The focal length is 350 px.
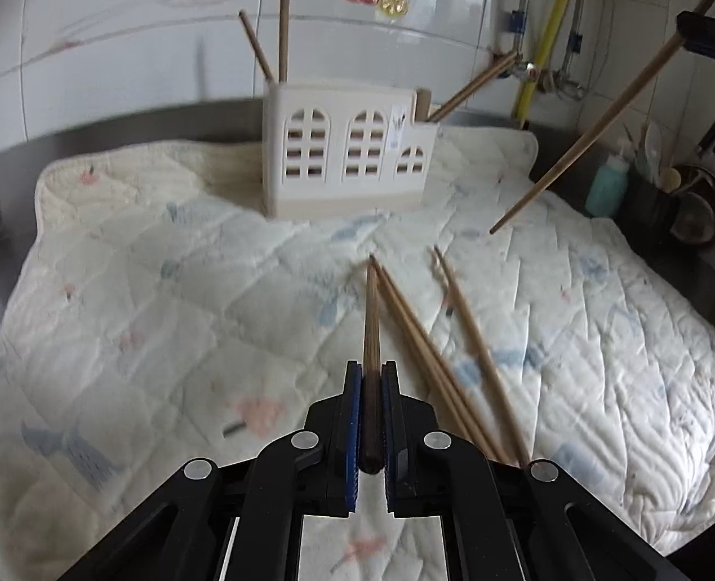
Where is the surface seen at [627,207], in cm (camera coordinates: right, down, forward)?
(48.4, -14.9, 47.4)

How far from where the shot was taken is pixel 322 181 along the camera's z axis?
0.342 m

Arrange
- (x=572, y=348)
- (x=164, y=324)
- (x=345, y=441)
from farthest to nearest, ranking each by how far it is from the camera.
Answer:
(x=572, y=348), (x=164, y=324), (x=345, y=441)

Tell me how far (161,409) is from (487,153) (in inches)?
22.10

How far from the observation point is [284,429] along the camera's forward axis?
0.176 metres

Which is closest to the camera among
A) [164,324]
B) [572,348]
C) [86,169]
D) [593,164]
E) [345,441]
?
[345,441]

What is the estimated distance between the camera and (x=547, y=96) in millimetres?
517

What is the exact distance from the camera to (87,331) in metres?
0.204

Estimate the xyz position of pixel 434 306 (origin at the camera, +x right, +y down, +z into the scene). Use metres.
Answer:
(0.060, 0.013, 0.271)

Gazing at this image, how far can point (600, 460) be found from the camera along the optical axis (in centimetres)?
16.3

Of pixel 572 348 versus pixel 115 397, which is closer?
pixel 115 397

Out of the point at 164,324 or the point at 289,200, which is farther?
the point at 289,200

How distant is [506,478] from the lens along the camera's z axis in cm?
6.8

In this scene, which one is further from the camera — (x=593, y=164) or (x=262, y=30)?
(x=593, y=164)

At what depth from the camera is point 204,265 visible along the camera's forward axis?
27.9 centimetres

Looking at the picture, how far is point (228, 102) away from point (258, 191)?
12.0 cm

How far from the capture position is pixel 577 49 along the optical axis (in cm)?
40.8

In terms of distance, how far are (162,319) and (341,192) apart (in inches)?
8.70

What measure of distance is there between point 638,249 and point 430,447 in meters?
0.579

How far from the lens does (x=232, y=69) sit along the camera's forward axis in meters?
0.344

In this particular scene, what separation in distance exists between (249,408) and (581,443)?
0.208 metres

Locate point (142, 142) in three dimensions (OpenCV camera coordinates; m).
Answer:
(-0.262, -0.175, 0.333)

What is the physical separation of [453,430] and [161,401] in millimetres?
171
